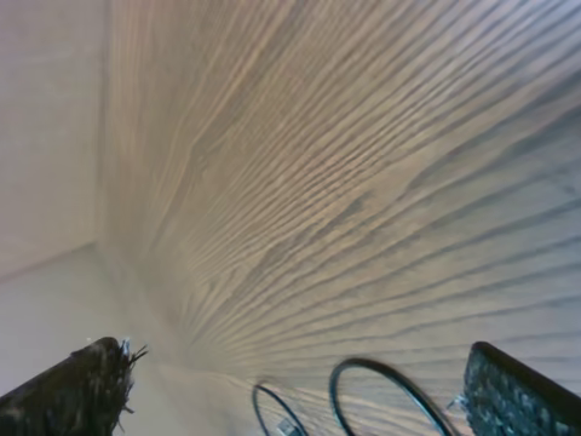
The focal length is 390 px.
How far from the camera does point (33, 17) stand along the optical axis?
0.33m

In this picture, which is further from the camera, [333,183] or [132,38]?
[132,38]

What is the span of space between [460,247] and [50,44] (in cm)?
39.5

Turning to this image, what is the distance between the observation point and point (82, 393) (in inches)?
2.97

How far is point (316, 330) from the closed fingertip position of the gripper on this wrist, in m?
0.19

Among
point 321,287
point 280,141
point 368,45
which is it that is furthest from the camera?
point 321,287

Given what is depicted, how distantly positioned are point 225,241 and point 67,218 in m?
0.64

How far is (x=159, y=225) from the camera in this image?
0.49 m

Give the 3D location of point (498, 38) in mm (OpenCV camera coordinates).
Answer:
(62, -53, 114)

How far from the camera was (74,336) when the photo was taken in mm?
1085

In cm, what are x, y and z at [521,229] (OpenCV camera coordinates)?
(7.9, 0.4, 13.1)

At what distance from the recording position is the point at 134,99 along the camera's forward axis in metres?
0.38

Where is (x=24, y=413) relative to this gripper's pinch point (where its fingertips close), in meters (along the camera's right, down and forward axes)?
(-0.044, -0.004, -0.032)

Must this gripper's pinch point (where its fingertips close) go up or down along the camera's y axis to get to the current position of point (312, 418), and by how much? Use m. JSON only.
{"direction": "down", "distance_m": 0.144}

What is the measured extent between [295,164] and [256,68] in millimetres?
55

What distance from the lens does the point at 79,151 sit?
582mm

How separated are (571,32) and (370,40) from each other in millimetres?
68

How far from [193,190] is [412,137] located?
24.4 centimetres

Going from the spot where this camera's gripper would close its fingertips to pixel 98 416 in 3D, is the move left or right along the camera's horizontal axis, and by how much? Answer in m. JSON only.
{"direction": "left", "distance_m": 0.042}

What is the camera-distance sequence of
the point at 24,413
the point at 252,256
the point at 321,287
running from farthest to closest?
the point at 252,256
the point at 321,287
the point at 24,413

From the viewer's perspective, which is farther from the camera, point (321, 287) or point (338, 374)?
point (338, 374)

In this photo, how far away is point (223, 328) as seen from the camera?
1.478 ft

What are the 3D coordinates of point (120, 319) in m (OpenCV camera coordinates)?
(-0.490, 0.292, 1.144)

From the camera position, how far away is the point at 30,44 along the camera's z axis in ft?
1.16

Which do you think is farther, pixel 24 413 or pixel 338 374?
pixel 338 374

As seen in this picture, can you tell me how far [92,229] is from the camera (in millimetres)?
999
